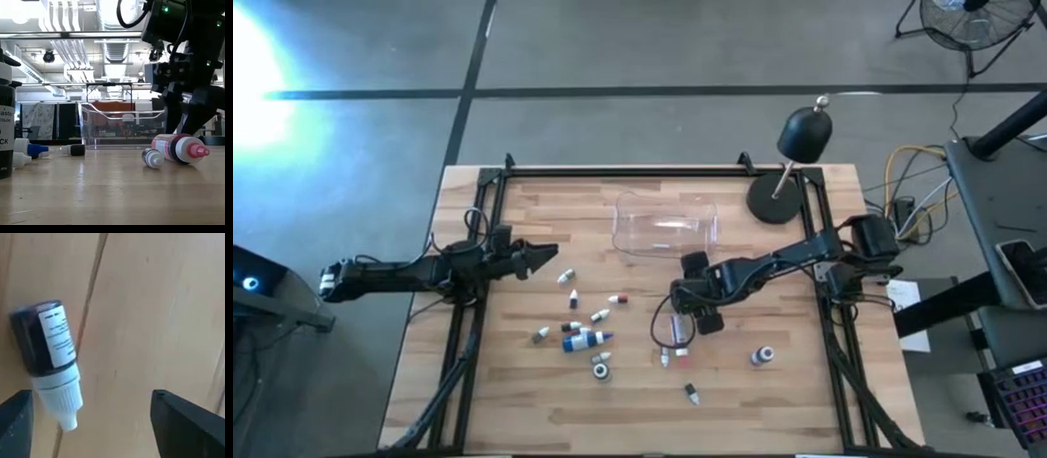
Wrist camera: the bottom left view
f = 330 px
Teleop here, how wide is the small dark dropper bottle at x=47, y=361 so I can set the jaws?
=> 0.7 inches
